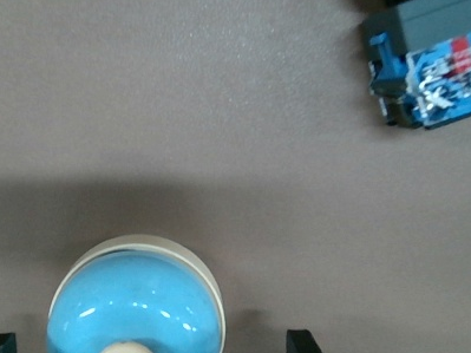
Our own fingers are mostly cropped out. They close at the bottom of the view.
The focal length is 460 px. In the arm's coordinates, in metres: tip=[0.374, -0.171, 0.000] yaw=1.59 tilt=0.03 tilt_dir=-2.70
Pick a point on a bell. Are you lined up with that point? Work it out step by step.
Bell: at (135, 344)
Spot straight below the gripper: (151, 340)
Offset right in the image: about -0.003 m
Offset up in the image: about 0.013 m
Image right, in the arm's axes = (cos(yaw), sin(yaw)) = (cos(1.59), sin(1.59)) = (-0.019, 1.000)
Image up, in the arm's axes = (-sin(yaw), cos(yaw)) = (-1.000, -0.019)
Move = offset right * image right + offset up * image up = -0.003 * (-0.019, 1.000) + 0.013 * (-1.000, -0.019) = (-0.013, -0.003) m
Goal = tip + move = (0.374, -0.171) + (-0.013, -0.003) = (0.361, -0.174) m
Distance to move = sqrt((-0.013)^2 + (-0.003)^2) = 0.013 m
Lined up (within 0.02 m)? 0.013 < 0.02, so yes
